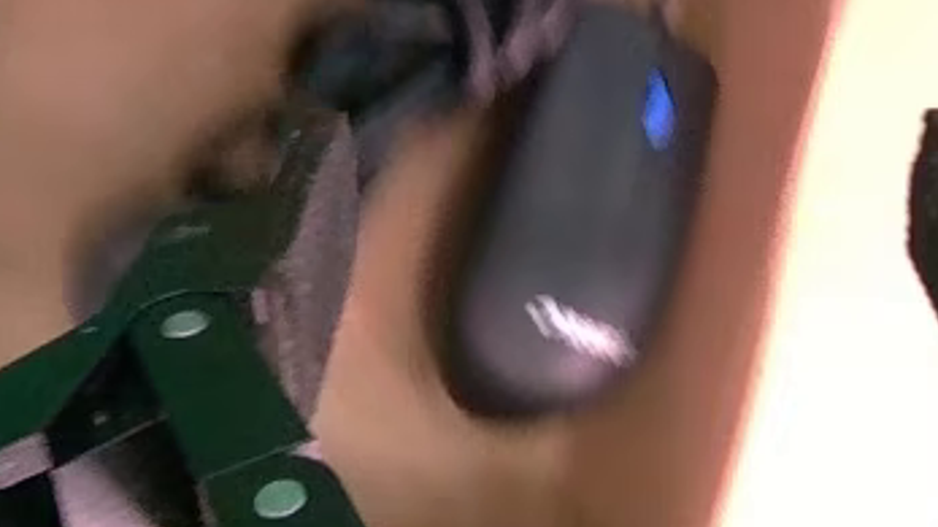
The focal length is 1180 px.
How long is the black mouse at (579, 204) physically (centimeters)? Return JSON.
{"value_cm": 10.9}
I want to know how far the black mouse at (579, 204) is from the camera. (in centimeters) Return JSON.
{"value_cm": 29.2}
